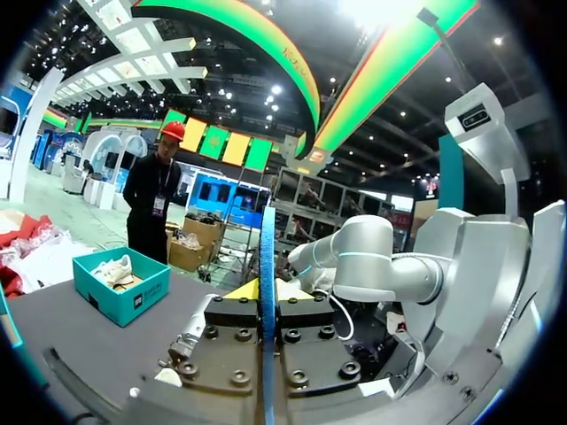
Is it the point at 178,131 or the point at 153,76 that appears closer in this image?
the point at 178,131

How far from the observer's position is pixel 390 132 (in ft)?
17.137

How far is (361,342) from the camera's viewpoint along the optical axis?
5.511 feet

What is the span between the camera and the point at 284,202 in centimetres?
234.5

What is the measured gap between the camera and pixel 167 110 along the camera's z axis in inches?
228.85

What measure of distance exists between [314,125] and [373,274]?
222.58 inches

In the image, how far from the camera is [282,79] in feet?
12.180

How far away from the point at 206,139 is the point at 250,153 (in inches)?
72.42

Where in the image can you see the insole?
(267, 266)

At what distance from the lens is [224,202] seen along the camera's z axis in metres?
6.163

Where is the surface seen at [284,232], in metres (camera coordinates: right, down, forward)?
(0.099, 0.261, 2.362)

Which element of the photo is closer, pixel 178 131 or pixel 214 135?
pixel 178 131

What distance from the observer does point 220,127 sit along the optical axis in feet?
21.538

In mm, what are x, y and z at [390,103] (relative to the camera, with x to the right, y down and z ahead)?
(3287, -3151, 4028)

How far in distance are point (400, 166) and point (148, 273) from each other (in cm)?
869.9

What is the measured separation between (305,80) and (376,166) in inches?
201.69

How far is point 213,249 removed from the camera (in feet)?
11.140

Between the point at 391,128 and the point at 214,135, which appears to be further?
the point at 214,135
